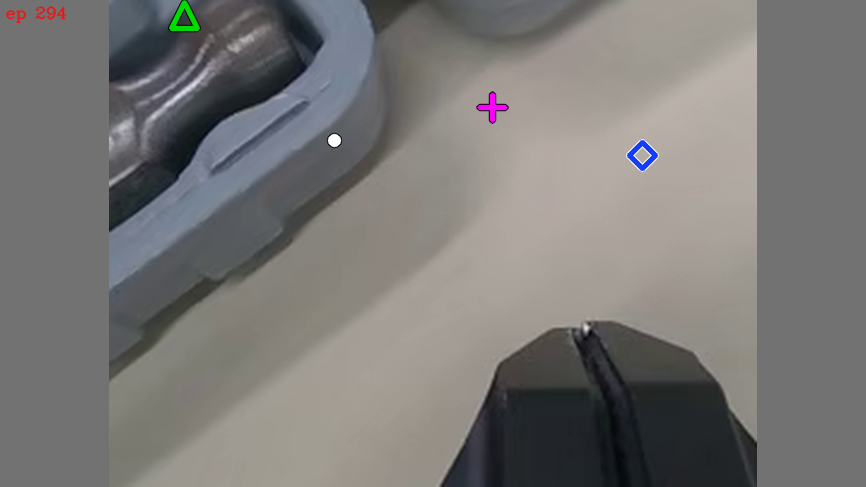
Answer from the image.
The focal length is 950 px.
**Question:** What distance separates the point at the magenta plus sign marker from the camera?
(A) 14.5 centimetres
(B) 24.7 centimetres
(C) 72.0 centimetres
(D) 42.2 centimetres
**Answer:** A

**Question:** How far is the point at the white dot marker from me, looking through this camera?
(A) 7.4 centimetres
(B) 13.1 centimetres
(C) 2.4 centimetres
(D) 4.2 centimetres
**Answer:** B

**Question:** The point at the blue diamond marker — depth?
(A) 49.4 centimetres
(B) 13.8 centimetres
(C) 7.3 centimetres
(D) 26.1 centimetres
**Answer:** B

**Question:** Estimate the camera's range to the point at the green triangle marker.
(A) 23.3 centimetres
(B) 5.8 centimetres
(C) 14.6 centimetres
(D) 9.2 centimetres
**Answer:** C

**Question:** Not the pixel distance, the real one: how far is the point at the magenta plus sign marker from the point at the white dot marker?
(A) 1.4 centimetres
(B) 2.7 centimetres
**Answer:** B

